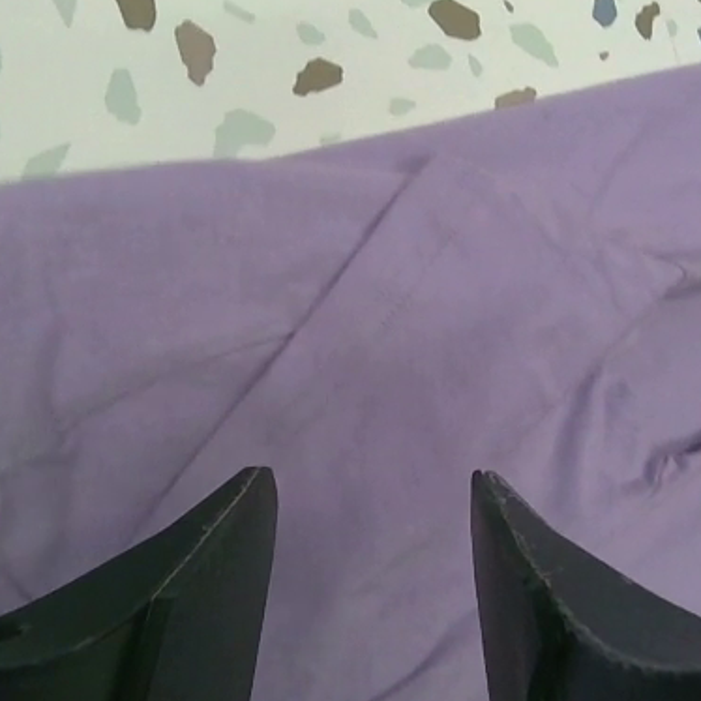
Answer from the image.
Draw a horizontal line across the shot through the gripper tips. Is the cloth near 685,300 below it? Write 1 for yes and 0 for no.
0

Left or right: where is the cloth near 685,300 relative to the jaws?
right

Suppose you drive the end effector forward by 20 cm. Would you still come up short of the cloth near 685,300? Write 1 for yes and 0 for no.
0

